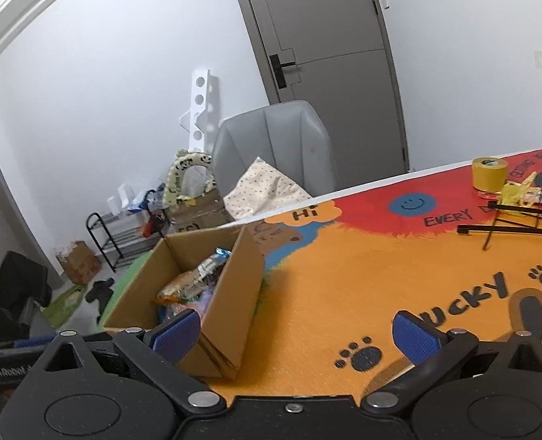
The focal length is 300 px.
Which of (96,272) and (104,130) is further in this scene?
(96,272)

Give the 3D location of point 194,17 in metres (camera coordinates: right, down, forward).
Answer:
(-0.525, -1.333, 1.627)

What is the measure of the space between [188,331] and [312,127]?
1.050m

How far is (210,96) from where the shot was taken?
1.884 metres

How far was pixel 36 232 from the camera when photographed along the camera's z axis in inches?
88.52

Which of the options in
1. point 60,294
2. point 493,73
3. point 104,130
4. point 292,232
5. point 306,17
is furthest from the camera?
point 60,294

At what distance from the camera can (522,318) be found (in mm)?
253

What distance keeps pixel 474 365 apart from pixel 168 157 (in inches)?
86.92

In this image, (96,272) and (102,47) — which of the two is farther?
(96,272)

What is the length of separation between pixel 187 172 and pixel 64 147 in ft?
3.925

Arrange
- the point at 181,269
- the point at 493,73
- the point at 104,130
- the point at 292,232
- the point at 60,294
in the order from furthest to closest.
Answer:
1. the point at 60,294
2. the point at 104,130
3. the point at 493,73
4. the point at 292,232
5. the point at 181,269

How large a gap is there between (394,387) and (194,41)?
2.119 m

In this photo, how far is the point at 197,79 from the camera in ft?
5.864

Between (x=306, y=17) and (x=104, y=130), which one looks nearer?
(x=306, y=17)

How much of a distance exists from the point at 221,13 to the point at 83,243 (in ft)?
6.959

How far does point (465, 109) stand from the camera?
1.089 metres

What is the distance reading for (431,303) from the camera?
0.333m

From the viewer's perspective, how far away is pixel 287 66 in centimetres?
180.1

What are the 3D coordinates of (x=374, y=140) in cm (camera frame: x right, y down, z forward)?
(72.9, -57.2, 202.6)

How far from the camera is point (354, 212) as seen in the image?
581mm

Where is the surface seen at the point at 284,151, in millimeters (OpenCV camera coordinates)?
(51, -269, 1178)

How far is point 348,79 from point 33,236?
2.945m

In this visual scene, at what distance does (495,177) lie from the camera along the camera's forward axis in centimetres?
46.9
